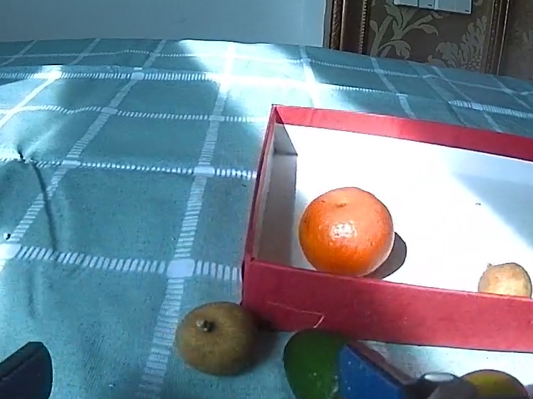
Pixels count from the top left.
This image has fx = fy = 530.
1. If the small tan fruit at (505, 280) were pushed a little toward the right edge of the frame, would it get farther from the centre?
Yes
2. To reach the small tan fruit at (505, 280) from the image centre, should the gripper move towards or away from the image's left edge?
Away from
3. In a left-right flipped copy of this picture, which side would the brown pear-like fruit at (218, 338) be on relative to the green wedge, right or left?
Right
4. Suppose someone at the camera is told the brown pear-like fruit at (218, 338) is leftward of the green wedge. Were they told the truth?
Yes
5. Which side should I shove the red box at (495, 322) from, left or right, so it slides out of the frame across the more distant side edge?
Right
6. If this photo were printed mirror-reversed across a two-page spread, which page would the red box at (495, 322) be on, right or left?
Left
